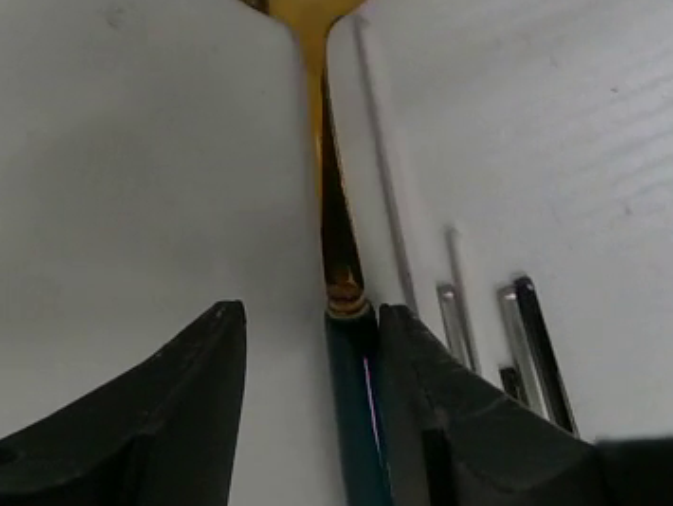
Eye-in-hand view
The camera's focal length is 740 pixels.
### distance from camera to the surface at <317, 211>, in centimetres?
approximately 14.7 centimetres

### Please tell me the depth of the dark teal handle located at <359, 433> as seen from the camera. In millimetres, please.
approximately 166 millimetres

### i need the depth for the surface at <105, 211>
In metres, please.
approximately 0.149 metres

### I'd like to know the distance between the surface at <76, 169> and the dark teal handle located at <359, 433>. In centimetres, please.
approximately 8.2 centimetres

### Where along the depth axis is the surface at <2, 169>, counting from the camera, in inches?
approximately 5.7 inches

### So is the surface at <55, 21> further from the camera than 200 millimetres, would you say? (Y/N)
N

